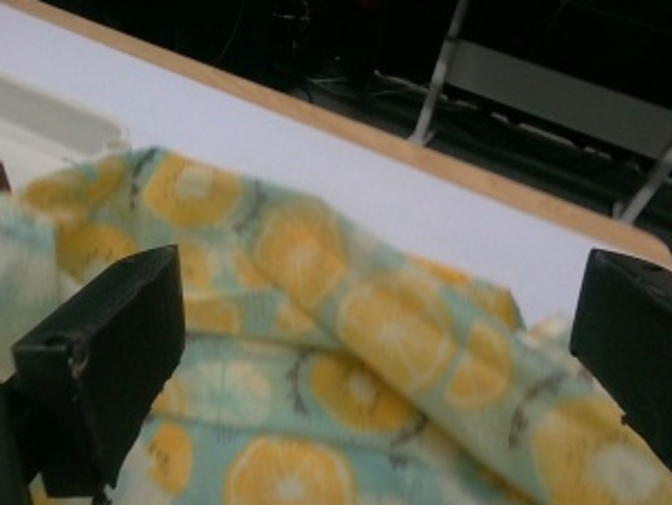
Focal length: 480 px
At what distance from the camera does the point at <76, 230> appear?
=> 0.200m
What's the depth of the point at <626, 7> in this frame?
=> 1.425m
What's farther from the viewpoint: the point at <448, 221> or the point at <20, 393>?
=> The point at <448, 221>
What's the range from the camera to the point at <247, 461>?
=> 0.197m
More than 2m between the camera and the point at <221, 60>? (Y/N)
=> N
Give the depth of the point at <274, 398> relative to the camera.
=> 0.213m
